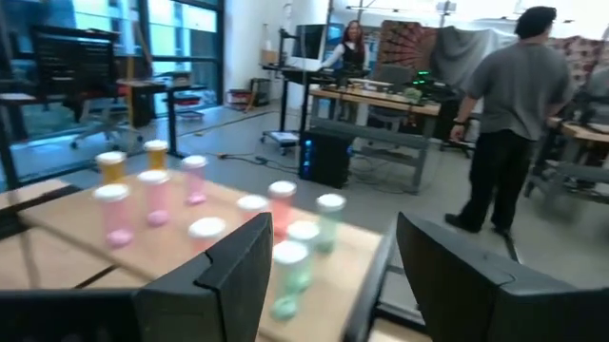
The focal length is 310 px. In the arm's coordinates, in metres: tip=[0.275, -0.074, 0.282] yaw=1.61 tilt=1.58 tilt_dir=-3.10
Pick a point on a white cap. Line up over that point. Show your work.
White cap: at (110, 193)
Spot straight below the gripper: below the image
Offset right in the image ≈ -0.200 m
Offset up in the image ≈ 0.176 m
Image right, in the arm's axes = (cos(yaw), sin(yaw)) = (cos(1.61), sin(1.61)) = (-0.039, 0.999)
Image up, in the arm's axes = (-sin(yaw), cos(yaw)) = (-0.999, -0.039)
Move = offset right × image right + offset up × image up = -0.200 × (-0.039, 0.999) + 0.176 × (-0.999, -0.039) = (-0.168, -0.207) m
Goal = tip + move = (0.275, -0.074) + (-0.168, -0.207) = (0.107, -0.281) m
Length of the move = √((-0.168)² + (-0.207)²) = 0.267 m
Lined up already (within 0.02 m)? 0.267 ≥ 0.02, so no
